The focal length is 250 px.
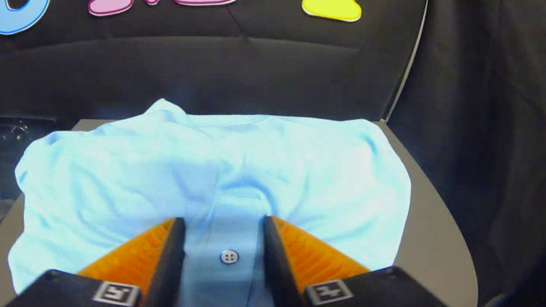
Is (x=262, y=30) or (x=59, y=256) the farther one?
(x=262, y=30)

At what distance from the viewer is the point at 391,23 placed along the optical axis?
1.792 ft

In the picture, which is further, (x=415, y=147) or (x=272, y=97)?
(x=415, y=147)

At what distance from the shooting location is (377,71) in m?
0.654

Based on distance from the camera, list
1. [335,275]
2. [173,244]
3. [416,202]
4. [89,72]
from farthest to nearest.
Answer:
[89,72], [416,202], [173,244], [335,275]

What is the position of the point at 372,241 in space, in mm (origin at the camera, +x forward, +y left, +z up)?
(154, -70, -69)

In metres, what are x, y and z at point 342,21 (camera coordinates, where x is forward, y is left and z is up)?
(0.530, -0.189, 0.363)

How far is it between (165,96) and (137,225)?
541mm

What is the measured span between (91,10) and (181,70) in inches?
11.71

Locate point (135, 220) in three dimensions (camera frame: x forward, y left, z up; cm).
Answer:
(13.9, 8.5, -5.2)

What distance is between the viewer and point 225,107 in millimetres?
653

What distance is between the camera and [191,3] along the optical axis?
0.436 meters

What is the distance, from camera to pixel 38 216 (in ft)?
0.372

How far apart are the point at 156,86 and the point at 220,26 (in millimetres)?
239

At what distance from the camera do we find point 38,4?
30.0 cm

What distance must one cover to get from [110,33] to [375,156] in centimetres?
61.4

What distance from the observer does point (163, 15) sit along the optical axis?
443 mm

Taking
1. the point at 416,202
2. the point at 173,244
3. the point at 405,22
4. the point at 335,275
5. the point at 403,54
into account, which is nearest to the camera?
the point at 335,275

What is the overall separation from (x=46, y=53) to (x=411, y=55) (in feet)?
3.460

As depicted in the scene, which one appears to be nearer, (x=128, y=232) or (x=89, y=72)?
(x=128, y=232)

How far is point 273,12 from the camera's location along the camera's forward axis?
1.608 ft

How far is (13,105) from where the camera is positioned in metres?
0.470

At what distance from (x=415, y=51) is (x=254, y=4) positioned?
1.658 ft
